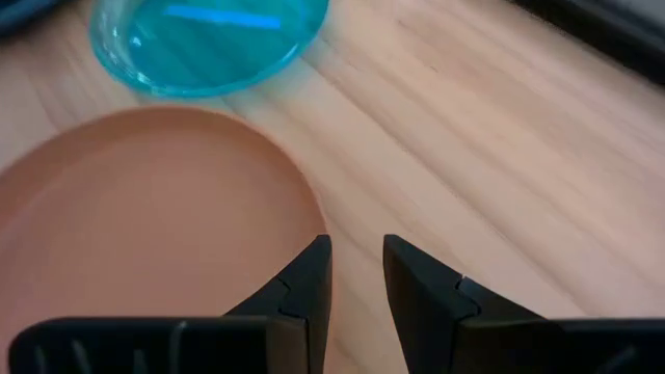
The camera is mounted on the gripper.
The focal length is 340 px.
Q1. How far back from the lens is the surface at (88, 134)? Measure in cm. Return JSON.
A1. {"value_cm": 18.3}

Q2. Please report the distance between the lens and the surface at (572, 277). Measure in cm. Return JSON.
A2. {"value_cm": 15.7}

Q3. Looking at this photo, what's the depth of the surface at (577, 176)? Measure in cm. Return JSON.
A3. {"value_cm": 17.7}

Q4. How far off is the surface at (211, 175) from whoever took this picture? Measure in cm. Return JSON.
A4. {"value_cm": 18.0}

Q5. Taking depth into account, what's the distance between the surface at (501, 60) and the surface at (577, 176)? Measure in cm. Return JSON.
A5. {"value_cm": 8.3}

